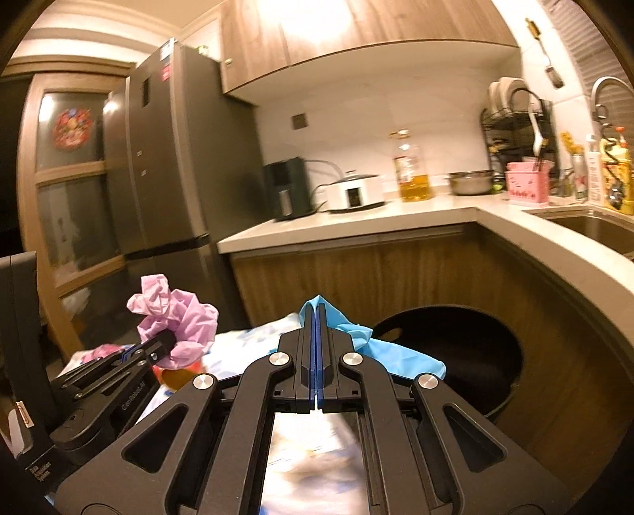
(1) Give an estimate of the distance between pixel (389, 311) and pixel (265, 175).
A. 86 cm B. 41 cm
Solution: A
(2) Does the gap between the lens and pixel (265, 175) exceed 78 cm?
A. No B. Yes
Solution: B
(3) Does pixel (122, 150) lie farther from the camera than pixel (328, 138)?
A. Yes B. No
Solution: B
